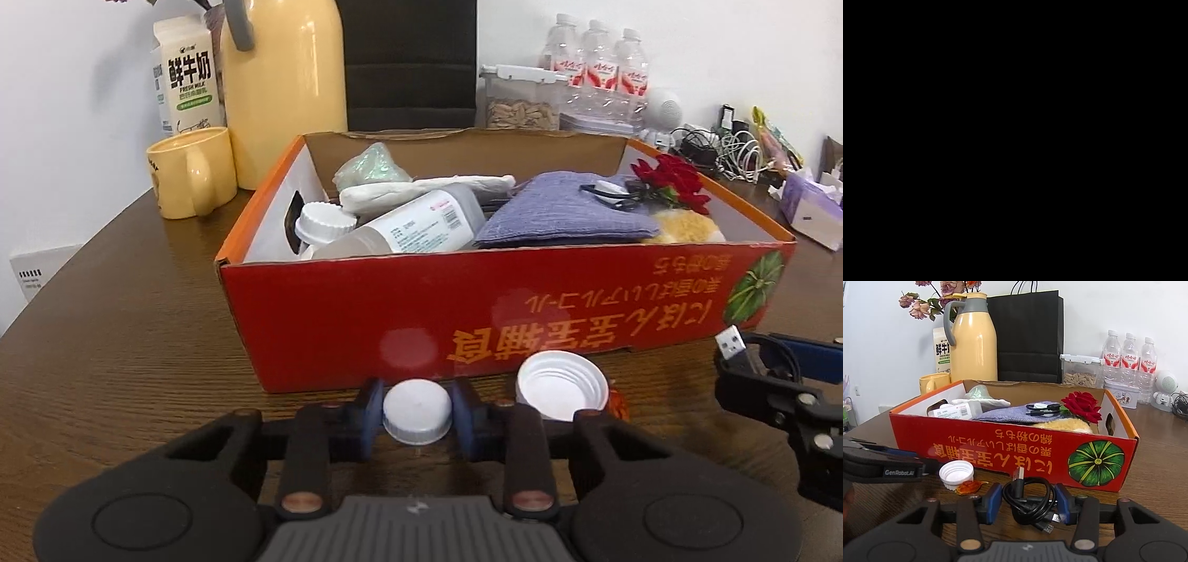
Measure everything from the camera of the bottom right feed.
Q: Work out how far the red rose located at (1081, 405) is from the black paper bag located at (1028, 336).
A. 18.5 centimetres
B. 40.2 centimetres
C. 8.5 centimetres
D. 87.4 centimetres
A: B. 40.2 centimetres
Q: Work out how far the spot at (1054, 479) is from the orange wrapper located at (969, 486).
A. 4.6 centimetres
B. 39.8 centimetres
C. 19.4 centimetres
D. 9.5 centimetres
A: D. 9.5 centimetres
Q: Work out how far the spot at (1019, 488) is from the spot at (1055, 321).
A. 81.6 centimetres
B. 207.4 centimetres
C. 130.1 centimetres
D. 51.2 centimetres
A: D. 51.2 centimetres
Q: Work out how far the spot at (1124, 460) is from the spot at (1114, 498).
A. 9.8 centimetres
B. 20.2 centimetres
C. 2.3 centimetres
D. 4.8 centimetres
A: D. 4.8 centimetres
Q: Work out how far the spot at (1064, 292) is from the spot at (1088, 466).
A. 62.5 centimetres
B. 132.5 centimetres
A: A. 62.5 centimetres
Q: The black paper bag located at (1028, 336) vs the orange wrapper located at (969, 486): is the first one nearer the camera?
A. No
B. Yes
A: A. No
